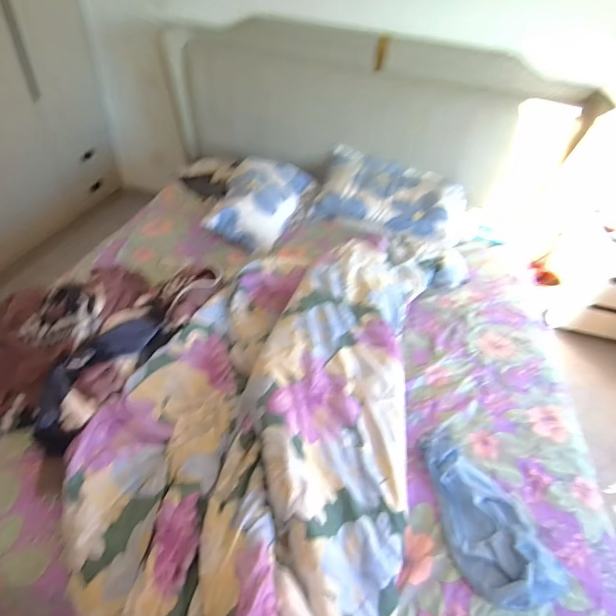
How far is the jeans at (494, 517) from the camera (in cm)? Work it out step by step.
Edge pixels: (423, 439), (538, 608)
Real size ≈ 47.0 cm
Size in pixels = √((538 − 423)² + (608 − 439)²) = 204 px
Focal length ≈ 400 px
Distance from the camera = focal length × real size / size in pixels = 400 × 47.0 / 204 = 92.2 cm
